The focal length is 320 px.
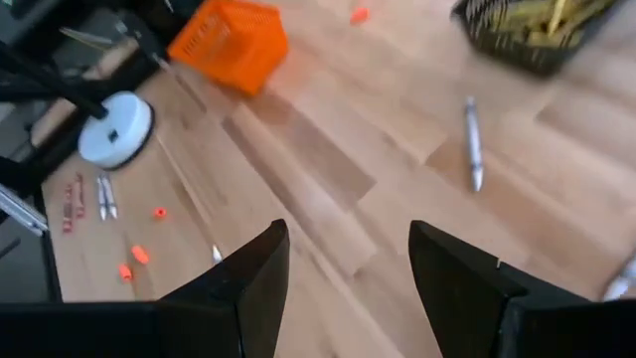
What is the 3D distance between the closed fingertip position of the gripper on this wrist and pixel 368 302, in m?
0.197

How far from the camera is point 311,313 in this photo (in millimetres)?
296

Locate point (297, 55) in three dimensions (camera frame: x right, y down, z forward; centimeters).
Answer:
(-3.7, -16.9, 44.0)

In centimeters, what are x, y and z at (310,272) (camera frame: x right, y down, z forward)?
(-1.3, 9.2, 31.3)

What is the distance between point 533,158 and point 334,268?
0.660ft

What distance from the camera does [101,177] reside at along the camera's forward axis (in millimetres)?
501

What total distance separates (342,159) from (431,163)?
0.305ft

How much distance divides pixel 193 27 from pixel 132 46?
0.248 metres

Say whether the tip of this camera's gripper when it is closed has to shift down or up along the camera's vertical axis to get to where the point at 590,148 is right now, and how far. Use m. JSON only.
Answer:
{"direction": "up", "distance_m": 0.043}

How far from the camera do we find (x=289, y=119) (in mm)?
400

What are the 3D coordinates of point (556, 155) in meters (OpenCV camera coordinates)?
(0.196, -0.019, 0.269)

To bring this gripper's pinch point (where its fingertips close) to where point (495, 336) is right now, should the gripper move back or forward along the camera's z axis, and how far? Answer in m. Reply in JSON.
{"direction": "back", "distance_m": 0.048}

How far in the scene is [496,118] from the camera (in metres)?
0.301

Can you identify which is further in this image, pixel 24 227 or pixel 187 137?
pixel 24 227

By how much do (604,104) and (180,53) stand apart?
0.502 meters

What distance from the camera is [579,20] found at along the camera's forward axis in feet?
0.967

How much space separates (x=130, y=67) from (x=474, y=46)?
0.556m

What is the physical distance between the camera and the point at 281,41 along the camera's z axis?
1.397 feet

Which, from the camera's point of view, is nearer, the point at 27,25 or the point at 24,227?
the point at 24,227

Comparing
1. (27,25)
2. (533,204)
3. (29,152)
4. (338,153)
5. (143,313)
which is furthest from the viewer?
(27,25)

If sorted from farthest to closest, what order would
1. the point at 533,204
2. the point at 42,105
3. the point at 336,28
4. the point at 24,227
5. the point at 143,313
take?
the point at 42,105 → the point at 24,227 → the point at 336,28 → the point at 533,204 → the point at 143,313

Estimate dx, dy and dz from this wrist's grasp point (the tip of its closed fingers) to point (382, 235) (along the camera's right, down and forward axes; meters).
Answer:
(0.043, 0.035, 0.191)

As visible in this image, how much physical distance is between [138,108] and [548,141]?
0.532 metres

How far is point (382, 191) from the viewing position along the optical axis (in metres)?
0.317

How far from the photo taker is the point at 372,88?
0.370m

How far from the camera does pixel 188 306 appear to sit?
0.133 feet

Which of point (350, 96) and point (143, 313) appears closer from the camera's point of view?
point (143, 313)
